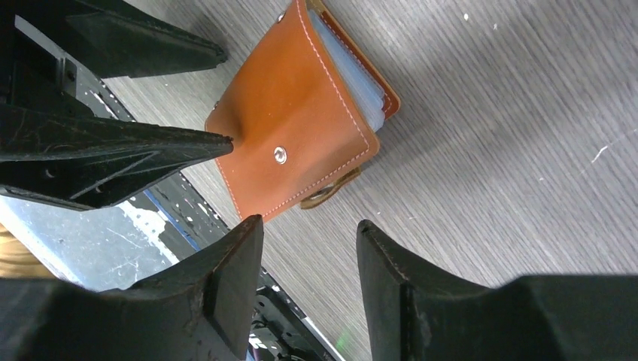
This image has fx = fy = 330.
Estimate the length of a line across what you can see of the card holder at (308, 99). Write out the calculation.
Real size ≈ 8.0 cm
Edge pixels: (244, 64), (343, 186)
Apparent size = √((343 - 244)² + (186 - 64)²) = 157 px
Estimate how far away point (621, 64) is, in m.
0.114
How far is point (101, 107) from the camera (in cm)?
27.4
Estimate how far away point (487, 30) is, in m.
0.127
